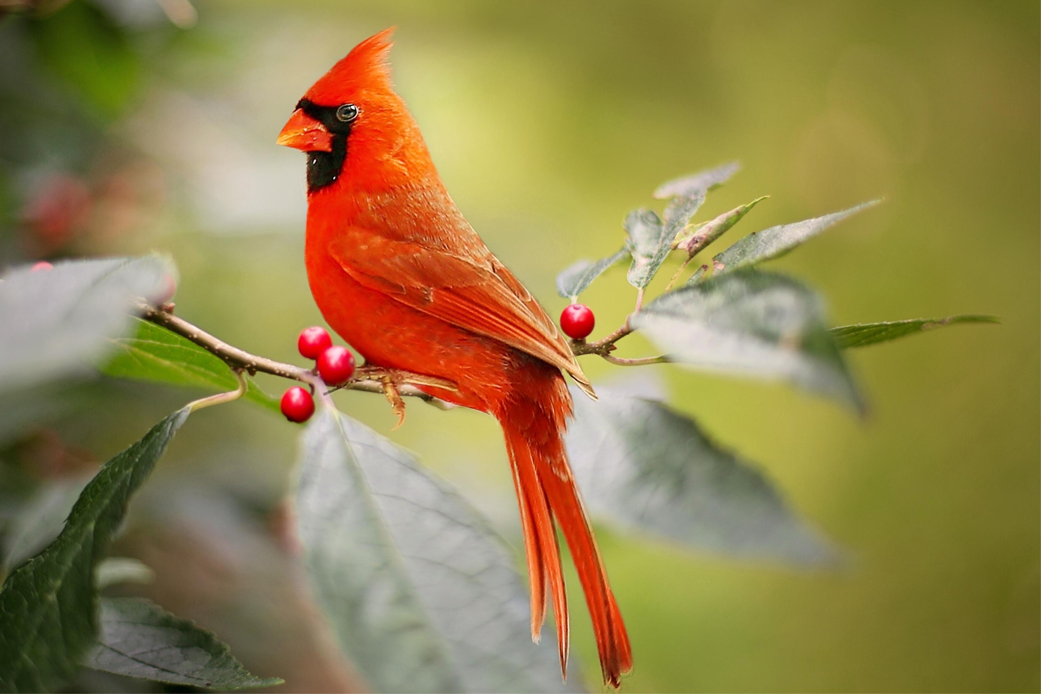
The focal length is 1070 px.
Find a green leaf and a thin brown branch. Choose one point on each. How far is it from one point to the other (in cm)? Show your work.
Green leaf: pixel (682, 483), depth ~ 34.8 cm
Thin brown branch: pixel (294, 371), depth ~ 36.3 cm
Gap in the image plane ~ 13.4 cm
Depth gap = 36.3 - 34.8 = 1.5 cm
Straight-line distance = sqrt(gap in the image plane**2 + depth gap**2) = sqrt(13.4**2 + 1.5**2) = 13.5 cm
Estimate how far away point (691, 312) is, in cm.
31.5
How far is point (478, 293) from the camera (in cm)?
39.6
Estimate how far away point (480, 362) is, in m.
0.387
